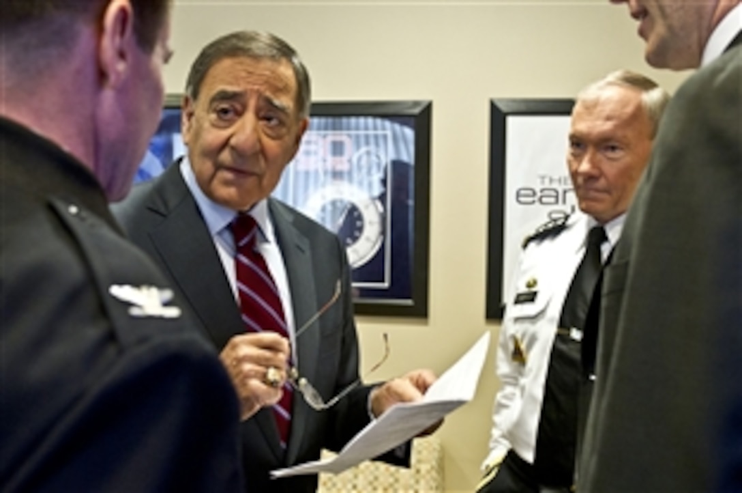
Query: Point 715,355 vs the white dress shirt located at 535,332, which is nearer the lens?
1) point 715,355
2) the white dress shirt located at 535,332
Result: 1)
Query: Is the framed picture on wall located at 354,190 in front of the eyeglasses, as seen from the camera?
1) Yes
2) No
Result: 2)
Query: How much more depth does the folded white paper located at 406,416 have than point 134,378?
1) 98 centimeters
2) 46 centimeters
3) 21 centimeters
4) 10 centimeters
Result: 2)
